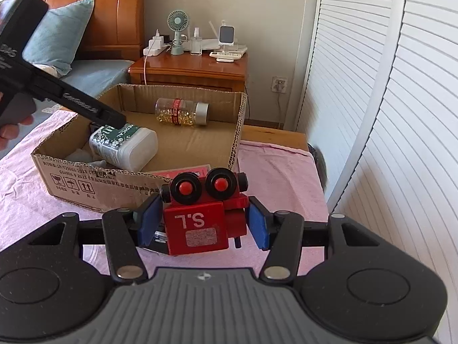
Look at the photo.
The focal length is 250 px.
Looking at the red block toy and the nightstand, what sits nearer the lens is the red block toy.
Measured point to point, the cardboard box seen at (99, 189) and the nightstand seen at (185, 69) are 76.0 cm apart.
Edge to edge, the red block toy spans 4.3 cm.
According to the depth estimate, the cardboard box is 27.0 cm from the camera.
